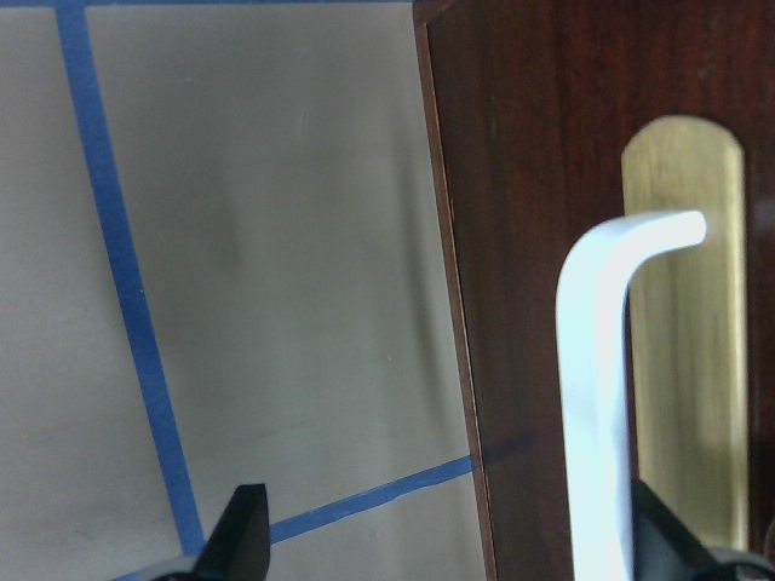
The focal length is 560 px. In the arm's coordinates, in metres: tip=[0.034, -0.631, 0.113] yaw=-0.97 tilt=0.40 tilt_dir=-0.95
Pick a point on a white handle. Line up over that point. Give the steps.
White handle: pixel (601, 265)
Where the gripper would land: (323, 392)
Offset right in the image ≈ 0.021 m
Offset up in the image ≈ 0.067 m
Image right, in the arm's axes = (cos(yaw), sin(yaw)) = (cos(-0.97), sin(-0.97)) = (0.565, -0.825)
Image up, in the arm's axes = (-sin(yaw), cos(yaw)) = (0.825, 0.565)
Move = offset right * image right + offset up * image up = 0.021 * (0.565, -0.825) + 0.067 * (0.825, 0.565) = (0.067, 0.021) m
Goal = tip + move = (0.034, -0.631) + (0.067, 0.021) = (0.101, -0.610) m
Distance to move = sqrt(0.067^2 + 0.021^2) = 0.070 m
Lined up to begin with (within 0.02 m)? 0.070 >= 0.02, so no
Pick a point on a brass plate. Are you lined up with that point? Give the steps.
Brass plate: pixel (682, 164)
Where the gripper would land: (323, 392)
Offset right in the image ≈ 0.045 m
Offset up in the image ≈ 0.089 m
Image right, in the arm's axes = (cos(yaw), sin(yaw)) = (cos(-0.97), sin(-0.97)) = (0.565, -0.825)
Image up, in the arm's axes = (-sin(yaw), cos(yaw)) = (0.825, 0.565)
Move = offset right * image right + offset up * image up = 0.045 * (0.565, -0.825) + 0.089 * (0.825, 0.565) = (0.099, 0.013) m
Goal = tip + move = (0.034, -0.631) + (0.099, 0.013) = (0.133, -0.618) m
Distance to move = sqrt(0.099^2 + 0.013^2) = 0.100 m
Lined up (within 0.02 m)? 0.100 >= 0.02, so no
